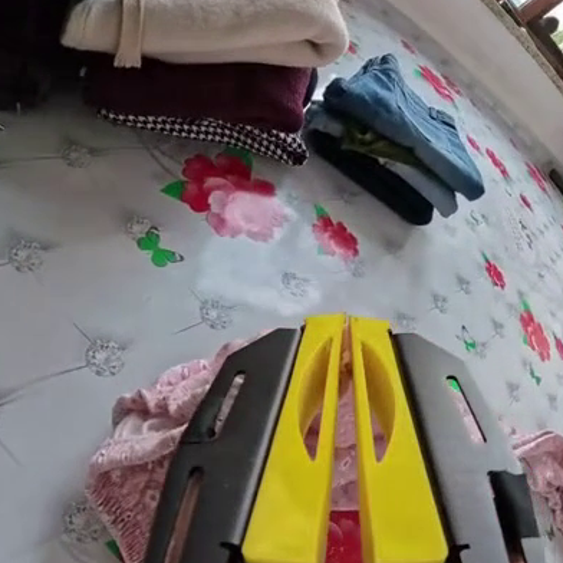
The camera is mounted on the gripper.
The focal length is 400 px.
Query: 3cm: is the spot at [471, 542] farther than that from the camera? Return a boolean.
Result: True
Query: From where this photo was taken, how far away is the spot at [372, 79] (cm)? Reply in plain English.
Result: The distance from the camera to the spot at [372, 79] is 61.1cm.
Query: At what distance from the camera does the spot at [52, 405] appear (cm)? Reply in plain English.
Result: The depth at the spot at [52, 405] is 28.1cm.
Query: How far back from the lens is the spot at [310, 197] (cm)? Reply in plain English.
Result: Relative to the camera, the spot at [310, 197] sits at a depth of 57.4cm.
